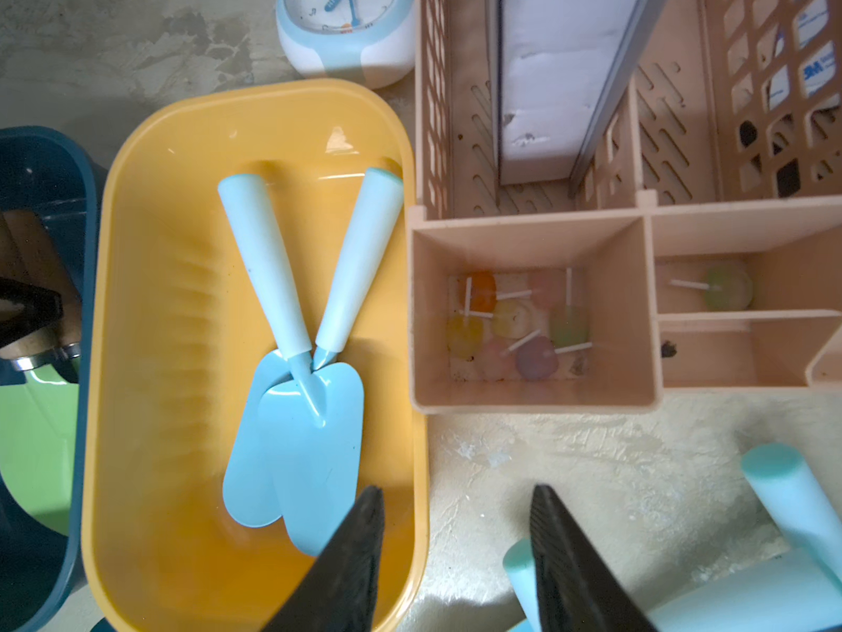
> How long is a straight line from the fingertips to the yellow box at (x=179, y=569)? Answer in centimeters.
18.4 centimeters
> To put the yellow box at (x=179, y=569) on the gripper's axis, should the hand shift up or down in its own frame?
Down
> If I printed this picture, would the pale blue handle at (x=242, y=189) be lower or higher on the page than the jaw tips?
Higher
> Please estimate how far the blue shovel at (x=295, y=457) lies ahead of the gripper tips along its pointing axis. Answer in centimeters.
8.6 centimeters
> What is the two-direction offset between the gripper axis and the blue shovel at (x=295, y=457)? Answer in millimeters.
Left: 95 millimeters, then down: 74 millimeters
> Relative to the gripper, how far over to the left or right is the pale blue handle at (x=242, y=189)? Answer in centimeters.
Left: 12.4 centimeters
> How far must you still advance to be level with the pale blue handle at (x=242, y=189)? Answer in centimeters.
14.8 centimeters
